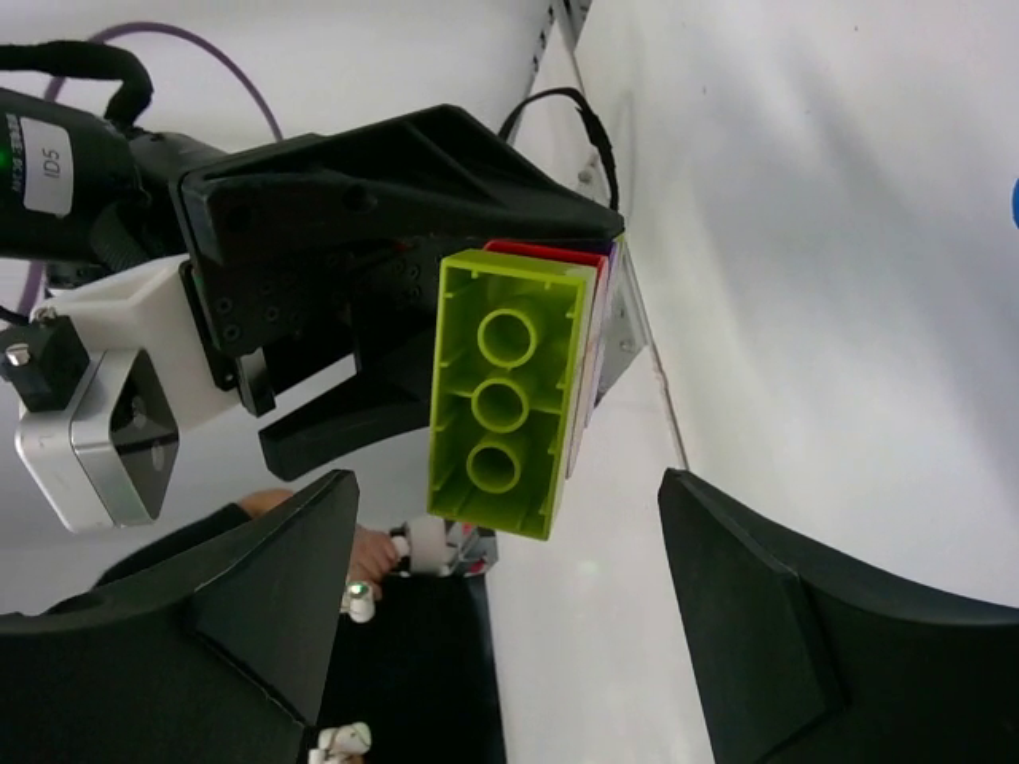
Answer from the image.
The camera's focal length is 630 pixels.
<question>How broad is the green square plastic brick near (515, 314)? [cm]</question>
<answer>roughly 3.3 cm</answer>
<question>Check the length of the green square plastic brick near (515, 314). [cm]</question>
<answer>roughly 6.5 cm</answer>
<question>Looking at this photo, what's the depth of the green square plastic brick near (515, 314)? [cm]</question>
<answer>roughly 13.4 cm</answer>
